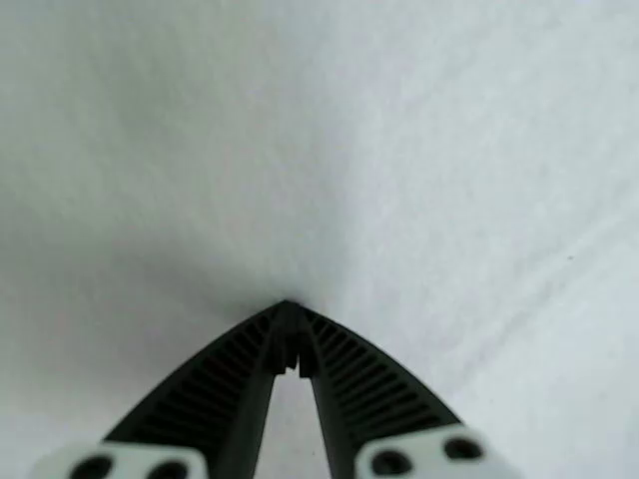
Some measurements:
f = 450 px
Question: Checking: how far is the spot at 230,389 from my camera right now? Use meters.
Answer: That's 0.092 m.

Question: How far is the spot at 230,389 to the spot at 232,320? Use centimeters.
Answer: My estimate is 5.3 cm.

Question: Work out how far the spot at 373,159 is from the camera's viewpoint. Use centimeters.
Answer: Approximately 12.9 cm.

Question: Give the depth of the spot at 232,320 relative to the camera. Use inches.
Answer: It's roughly 5.7 in from the lens.

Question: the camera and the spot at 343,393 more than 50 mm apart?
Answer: yes

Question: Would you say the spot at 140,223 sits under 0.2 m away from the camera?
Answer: yes

